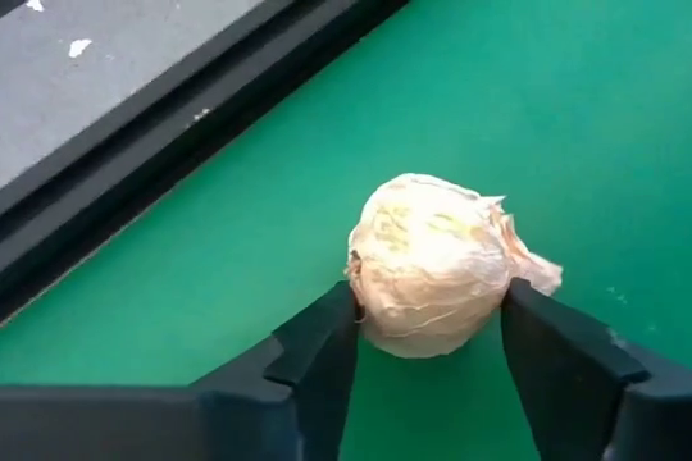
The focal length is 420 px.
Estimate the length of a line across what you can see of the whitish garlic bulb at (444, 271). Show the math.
Real span ~ 4.4 cm
Edge pixels: (391, 179), (478, 330)
Apparent span = sqrt((478 - 391)**2 + (330 - 179)**2) = 174 px
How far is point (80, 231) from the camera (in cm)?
11.7
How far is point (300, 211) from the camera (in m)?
0.127
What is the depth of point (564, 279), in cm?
12.7
